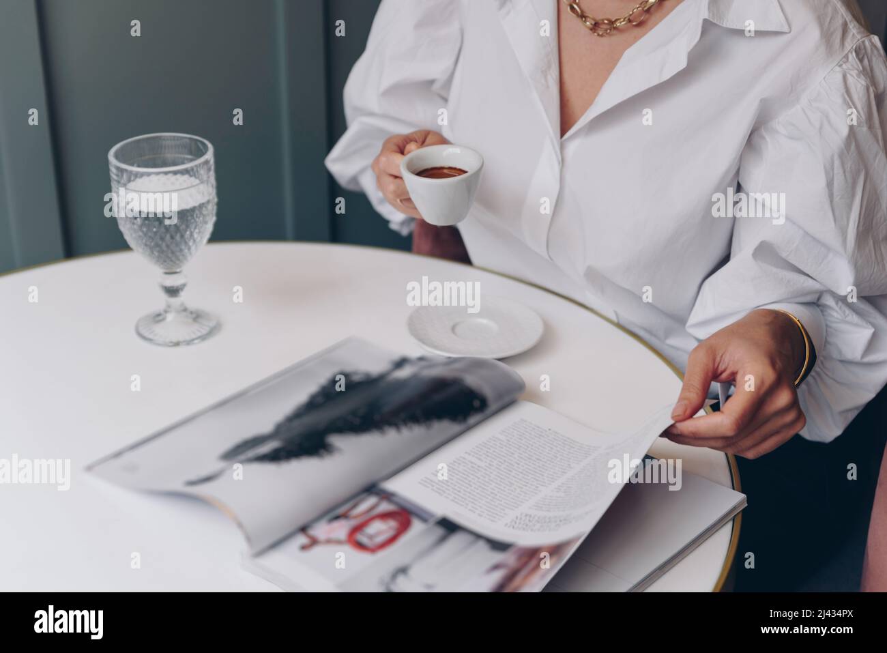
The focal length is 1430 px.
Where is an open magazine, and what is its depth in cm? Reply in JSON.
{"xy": [391, 471], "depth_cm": 105.2}
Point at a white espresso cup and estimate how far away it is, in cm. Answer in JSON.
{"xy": [446, 189], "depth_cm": 121.8}
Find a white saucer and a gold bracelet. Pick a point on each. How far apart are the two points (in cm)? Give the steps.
White saucer: at (477, 328), depth: about 127.6 cm
Gold bracelet: at (806, 348), depth: about 122.2 cm
Difference in the image plane: about 28.0 cm
Depth difference = 127.6 - 122.2 = 5.4 cm
Straight-line distance = sqrt(difference in the image plane^2 + depth difference^2) = sqrt(28.0^2 + 5.4^2) = 28.5 cm
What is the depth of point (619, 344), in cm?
126.0
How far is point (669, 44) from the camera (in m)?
1.293
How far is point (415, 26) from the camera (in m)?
1.497
